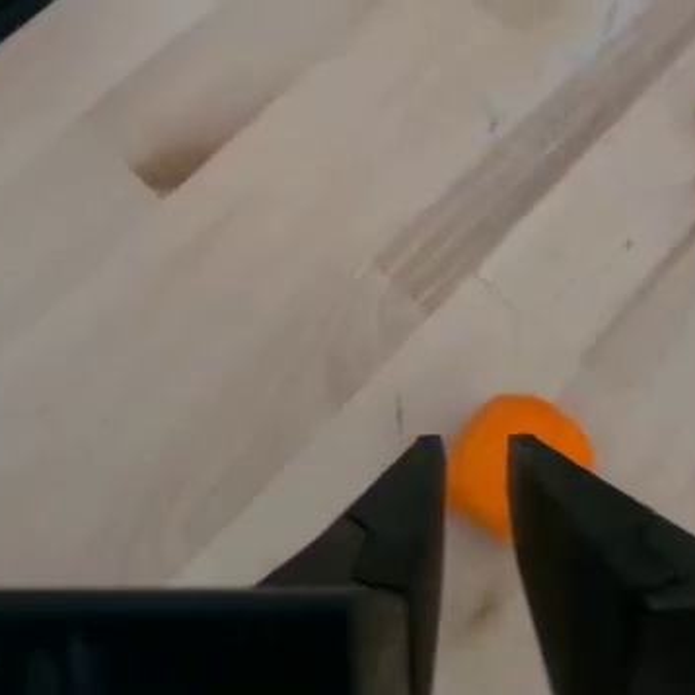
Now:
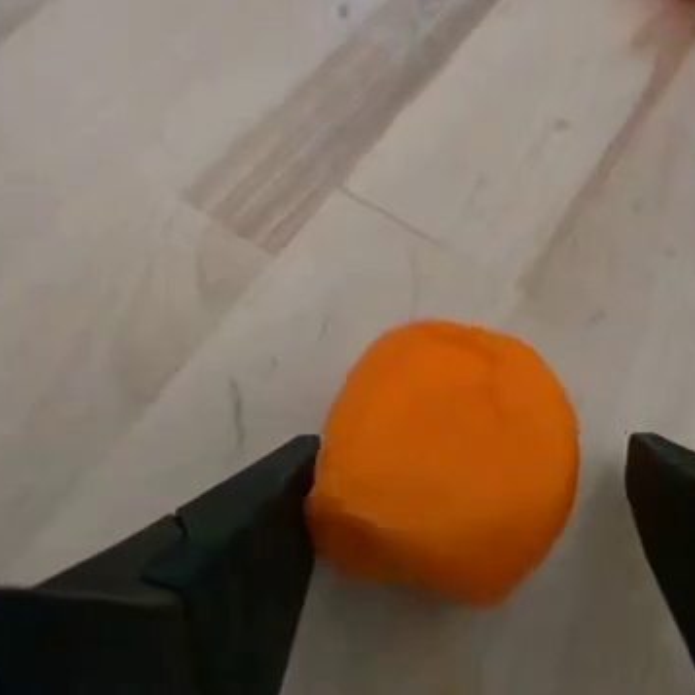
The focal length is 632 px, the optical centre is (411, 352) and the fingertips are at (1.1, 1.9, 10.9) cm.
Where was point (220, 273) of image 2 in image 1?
[393, 321]
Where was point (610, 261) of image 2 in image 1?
[642, 350]
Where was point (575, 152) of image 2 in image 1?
[634, 267]
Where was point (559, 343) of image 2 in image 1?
[598, 401]
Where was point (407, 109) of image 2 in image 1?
[530, 215]
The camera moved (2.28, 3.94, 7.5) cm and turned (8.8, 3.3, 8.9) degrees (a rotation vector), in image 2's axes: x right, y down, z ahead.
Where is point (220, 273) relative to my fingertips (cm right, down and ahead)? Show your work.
Same point in image 1: (393, 321)
Lens distortion: small
Without the rotation = (393, 321) rotated by (-8.8, -3.3, -8.9) degrees = (359, 424)
Disparity in y = 424 - 273 = 151 px
Pixels from centre = 424 - 352 = 72 px
Depth = (focal length * move down - pixels from centre * move ahead) / disparity = (632 * 3.94 - 72 * 7.5) / 151 = (2490.08 - 540) / 151 = 1950.08 / 151 = 12.9 cm
Right of the camera = (x - centre x) * depth / focal length = (220 - 411) * 12.9 / 632 = -3.9 cm
Down from the camera = (y - centre y) * depth / focal length = (273 - 352) * 12.9 / 632 = -1.6 cm
Offset = (right, down, depth) - fingertips = (-3.9, -1.6, 12.9) - (1.1, 1.9, 10.9) = (-5.0, -3.5, 2.0) cm
Would closing now pinch that exact spot? no
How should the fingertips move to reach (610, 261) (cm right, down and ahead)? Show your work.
Same point in image 1: (642, 350)
Lens distortion: small
Without the rotation = (642, 350) rotated by (-8.8, -3.3, -8.9) degrees = (608, 414)
Disparity in y = 414 - 261 = 153 px
Pixels from centre = 414 - 352 = 62 px
Depth = (focal length * move down - pixels from centre * move ahead) / disparity = (632 * 3.94 - 62 * 7.5) / 153 = (2490.08 - 465) / 153 = 2025.08 / 153 = 13.2 cm
Right of the camera = (x - centre x) * depth / focal length = (610 - 411) * 13.2 / 632 = 4.2 cm
Down from the camera = (y - centre y) * depth / focal length = (261 - 352) * 13.2 / 632 = -1.9 cm
Offset = (right, down, depth) - fingertips = (4.2, -1.9, 13.2) - (1.1, 1.9, 10.9) = (3.1, -3.8, 2.3) cm
Would closing now pinch that exact spot? no
